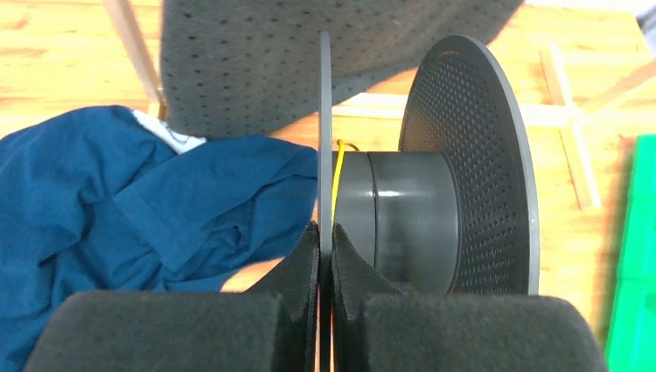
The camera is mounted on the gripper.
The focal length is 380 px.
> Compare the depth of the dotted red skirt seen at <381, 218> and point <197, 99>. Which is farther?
dotted red skirt not visible
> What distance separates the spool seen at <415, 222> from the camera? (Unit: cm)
17.7 centimeters
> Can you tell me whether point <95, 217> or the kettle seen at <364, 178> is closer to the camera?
no kettle visible
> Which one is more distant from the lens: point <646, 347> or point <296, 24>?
point <646, 347>
